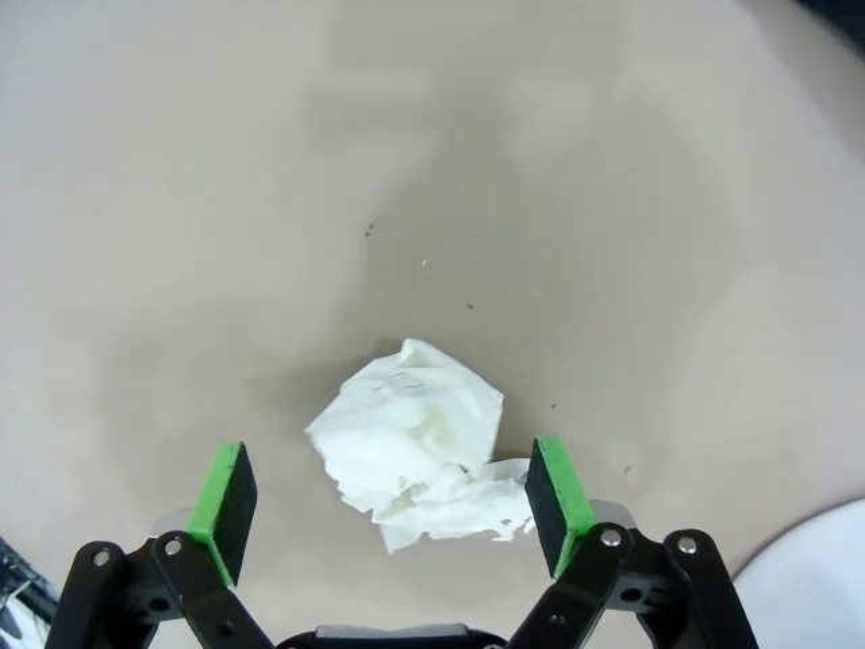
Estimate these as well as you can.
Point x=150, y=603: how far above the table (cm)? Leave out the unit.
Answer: 8.8
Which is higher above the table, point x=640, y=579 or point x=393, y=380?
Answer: point x=640, y=579
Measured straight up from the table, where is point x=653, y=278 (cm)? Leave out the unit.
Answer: 0.0
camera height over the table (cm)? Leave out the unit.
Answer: 13.5
